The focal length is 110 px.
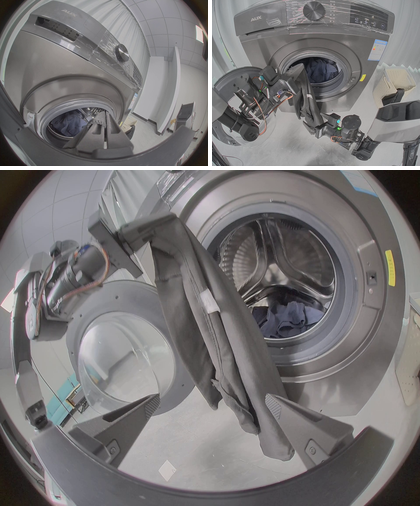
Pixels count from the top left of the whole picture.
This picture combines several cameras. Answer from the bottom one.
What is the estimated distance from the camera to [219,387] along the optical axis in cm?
16.6

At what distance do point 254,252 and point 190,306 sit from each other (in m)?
0.413

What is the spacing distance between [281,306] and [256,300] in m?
0.128

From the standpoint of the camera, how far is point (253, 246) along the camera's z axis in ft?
1.118

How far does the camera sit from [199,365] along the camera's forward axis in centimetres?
16.6

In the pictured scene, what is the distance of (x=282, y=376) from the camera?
0.260 meters

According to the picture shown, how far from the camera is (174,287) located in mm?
127

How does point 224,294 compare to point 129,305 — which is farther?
point 129,305

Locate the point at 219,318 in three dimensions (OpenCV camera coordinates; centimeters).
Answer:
(1.0, -2.1, 12.6)

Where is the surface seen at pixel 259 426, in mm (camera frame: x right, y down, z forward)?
(86, 158, 161)

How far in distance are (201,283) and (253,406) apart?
18.5 centimetres

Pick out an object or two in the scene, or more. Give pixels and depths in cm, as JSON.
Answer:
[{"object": "cloth", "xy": [211, 327], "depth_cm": 12.7}]

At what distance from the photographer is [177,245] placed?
10.6cm

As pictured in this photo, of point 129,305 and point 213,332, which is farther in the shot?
point 129,305

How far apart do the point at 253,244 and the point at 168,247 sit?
0.396 metres

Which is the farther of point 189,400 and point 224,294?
point 189,400

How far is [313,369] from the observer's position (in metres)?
0.195

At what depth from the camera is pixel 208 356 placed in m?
0.170
